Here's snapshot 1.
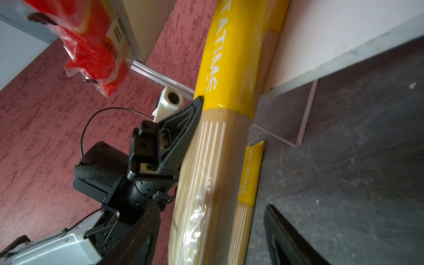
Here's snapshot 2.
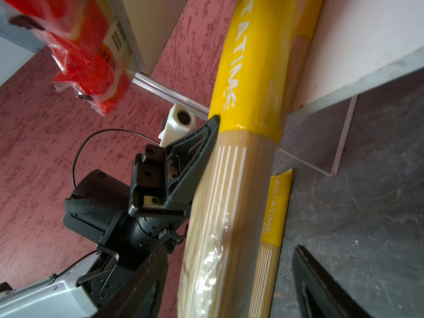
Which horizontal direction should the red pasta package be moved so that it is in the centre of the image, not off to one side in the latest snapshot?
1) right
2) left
1

